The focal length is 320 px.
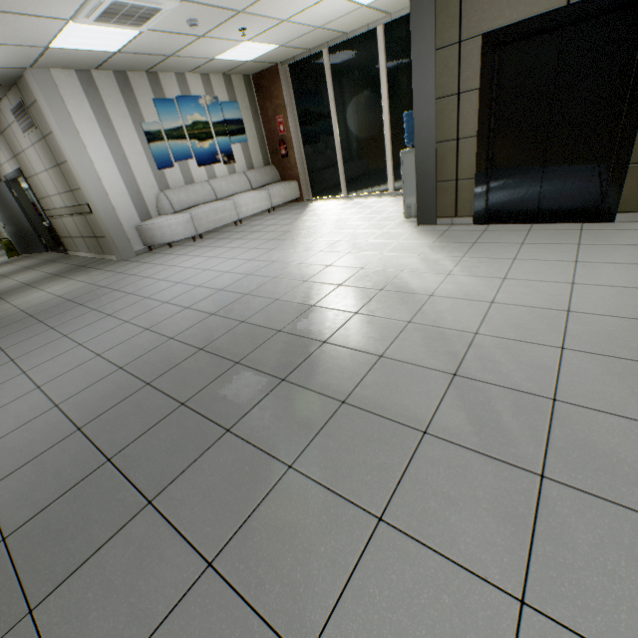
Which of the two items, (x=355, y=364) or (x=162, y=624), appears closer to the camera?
(x=162, y=624)

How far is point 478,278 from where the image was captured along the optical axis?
304cm

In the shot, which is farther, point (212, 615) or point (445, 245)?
point (445, 245)

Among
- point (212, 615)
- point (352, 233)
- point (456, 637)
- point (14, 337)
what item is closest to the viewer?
point (456, 637)

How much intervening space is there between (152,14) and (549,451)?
621 cm

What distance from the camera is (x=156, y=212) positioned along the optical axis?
7117 mm

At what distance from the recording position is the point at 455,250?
379cm

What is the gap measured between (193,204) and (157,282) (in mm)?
3402

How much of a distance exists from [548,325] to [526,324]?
0.43 ft

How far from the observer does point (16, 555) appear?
1.46 metres

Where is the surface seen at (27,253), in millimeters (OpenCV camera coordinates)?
(-9241, -2069, 10109)

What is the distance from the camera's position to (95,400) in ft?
7.97

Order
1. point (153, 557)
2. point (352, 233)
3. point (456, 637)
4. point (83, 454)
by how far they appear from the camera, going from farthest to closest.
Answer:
point (352, 233)
point (83, 454)
point (153, 557)
point (456, 637)

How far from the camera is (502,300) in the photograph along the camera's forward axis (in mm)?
2619

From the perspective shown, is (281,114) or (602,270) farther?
(281,114)

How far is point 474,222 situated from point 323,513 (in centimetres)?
440

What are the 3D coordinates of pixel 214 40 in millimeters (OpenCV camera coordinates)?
(-1833, -4903, 5613)

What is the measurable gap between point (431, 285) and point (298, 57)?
7.52 m

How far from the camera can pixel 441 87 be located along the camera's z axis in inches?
158

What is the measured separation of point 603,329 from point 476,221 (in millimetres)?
2818

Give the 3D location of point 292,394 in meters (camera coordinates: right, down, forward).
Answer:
(-0.17, 0.49, 2.08)

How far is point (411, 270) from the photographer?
350 centimetres

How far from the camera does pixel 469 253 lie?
3627 mm
